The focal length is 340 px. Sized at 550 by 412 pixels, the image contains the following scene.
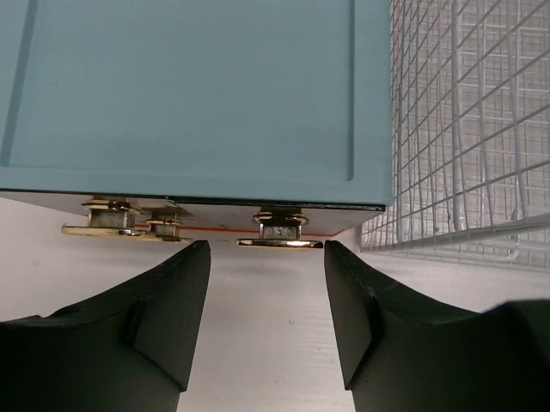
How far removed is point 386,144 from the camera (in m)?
0.13

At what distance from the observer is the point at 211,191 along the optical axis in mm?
125

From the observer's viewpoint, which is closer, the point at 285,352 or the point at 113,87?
the point at 113,87

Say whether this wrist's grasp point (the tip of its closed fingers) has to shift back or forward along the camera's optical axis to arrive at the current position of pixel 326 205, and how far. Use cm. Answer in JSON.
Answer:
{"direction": "back", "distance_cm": 2.5}

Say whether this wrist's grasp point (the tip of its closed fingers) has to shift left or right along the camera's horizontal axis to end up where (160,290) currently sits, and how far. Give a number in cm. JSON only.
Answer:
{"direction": "left", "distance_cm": 2.6}

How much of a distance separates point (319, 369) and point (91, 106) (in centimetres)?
22.5

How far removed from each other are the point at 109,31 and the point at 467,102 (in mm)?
276

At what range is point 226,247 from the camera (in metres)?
0.27

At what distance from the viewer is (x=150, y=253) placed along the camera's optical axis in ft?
0.87

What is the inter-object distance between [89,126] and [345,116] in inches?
3.93

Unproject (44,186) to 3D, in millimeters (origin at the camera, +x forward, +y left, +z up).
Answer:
(126, 89, 9)

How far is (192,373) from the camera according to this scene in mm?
251

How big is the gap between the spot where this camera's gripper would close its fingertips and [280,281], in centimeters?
11.9

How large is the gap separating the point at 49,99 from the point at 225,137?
0.07 meters

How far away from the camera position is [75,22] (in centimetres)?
13.8

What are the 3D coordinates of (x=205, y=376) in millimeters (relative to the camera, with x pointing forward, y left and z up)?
(251, 54, -124)

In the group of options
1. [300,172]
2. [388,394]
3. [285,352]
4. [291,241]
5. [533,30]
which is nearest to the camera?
[388,394]

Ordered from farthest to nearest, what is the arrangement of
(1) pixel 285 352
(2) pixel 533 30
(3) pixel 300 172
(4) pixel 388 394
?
(2) pixel 533 30 → (1) pixel 285 352 → (3) pixel 300 172 → (4) pixel 388 394

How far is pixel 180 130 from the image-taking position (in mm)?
130

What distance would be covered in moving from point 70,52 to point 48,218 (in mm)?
185

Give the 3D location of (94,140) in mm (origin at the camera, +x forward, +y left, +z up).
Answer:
(130, 71, 27)

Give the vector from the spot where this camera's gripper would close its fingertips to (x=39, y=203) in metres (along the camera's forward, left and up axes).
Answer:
(0.007, 0.106, 0.020)

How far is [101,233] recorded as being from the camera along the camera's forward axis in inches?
5.96

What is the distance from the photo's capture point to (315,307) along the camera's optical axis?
0.26 meters

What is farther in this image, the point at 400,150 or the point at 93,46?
the point at 400,150

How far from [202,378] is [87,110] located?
205 mm

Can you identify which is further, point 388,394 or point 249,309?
point 249,309
